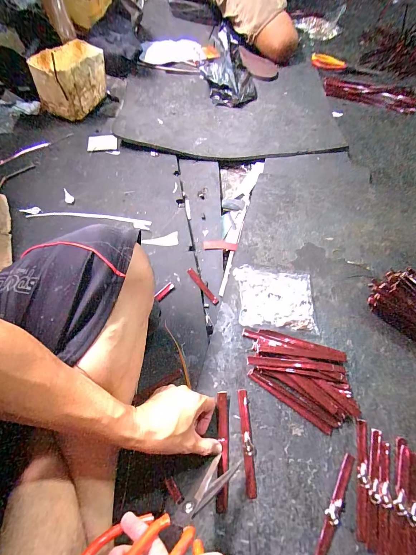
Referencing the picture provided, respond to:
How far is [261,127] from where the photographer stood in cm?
84.0

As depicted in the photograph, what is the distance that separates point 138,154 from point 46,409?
0.619 metres

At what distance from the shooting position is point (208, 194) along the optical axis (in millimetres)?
662

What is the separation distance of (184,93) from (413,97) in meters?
0.678

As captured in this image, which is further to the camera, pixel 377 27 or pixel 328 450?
pixel 377 27

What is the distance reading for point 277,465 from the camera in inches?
15.98

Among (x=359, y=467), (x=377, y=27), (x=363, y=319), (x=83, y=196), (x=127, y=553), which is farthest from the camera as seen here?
(x=377, y=27)

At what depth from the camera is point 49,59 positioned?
66.0cm

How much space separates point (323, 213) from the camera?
0.621 meters

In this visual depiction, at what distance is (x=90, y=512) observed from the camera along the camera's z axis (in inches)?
14.07

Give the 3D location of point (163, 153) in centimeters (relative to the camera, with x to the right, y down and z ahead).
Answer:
(-11.3, -31.6, 70.7)

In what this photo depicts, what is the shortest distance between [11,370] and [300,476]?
401 mm

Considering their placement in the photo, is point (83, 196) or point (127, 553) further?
point (83, 196)

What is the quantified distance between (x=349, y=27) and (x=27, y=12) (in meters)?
1.090

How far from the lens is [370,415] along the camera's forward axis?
16.77 inches

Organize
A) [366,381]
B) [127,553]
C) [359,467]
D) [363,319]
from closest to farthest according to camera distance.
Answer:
[127,553], [359,467], [366,381], [363,319]

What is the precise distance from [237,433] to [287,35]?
1.241 m

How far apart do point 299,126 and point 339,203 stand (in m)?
0.358

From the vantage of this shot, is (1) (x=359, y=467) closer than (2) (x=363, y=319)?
Yes

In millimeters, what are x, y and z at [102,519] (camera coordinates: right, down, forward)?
(-138, 318, 363)

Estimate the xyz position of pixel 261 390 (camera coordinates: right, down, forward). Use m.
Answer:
(0.088, 0.183, 0.451)

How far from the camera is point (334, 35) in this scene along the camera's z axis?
1.059m

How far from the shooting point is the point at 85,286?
32.7 cm
